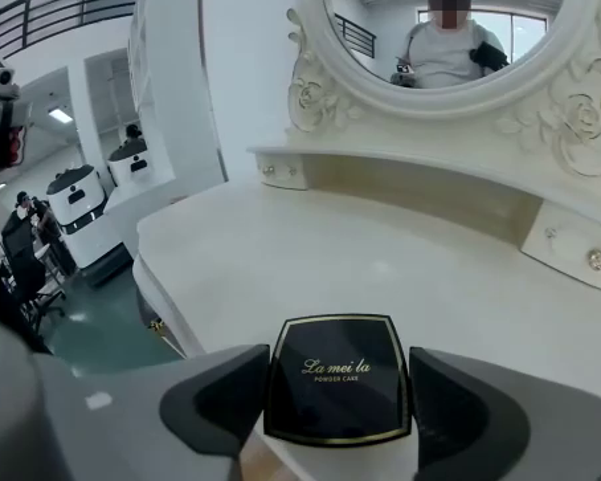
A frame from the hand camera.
Input: Is it the surface at 494,301 or the surface at 519,213 that's closer to the camera?
Output: the surface at 494,301
Input: Can you estimate how far the surface at 485,170 is from the surface at 421,284 (centimetres)?
Output: 16.0cm
Input: What's the z-distance of the surface at 421,284 from the camera (centimetres)?
Output: 16.7cm
Input: In terms of distance from the camera, does the surface at 241,213 exceed the surface at 420,326? Reply YES or NO.
Output: YES
Input: What's the z-distance of the surface at 180,139 from the camera (centimetres)?
Output: 88.7cm
Input: Find the depth of the surface at 485,170. Use centimetres.
Output: 16.7cm
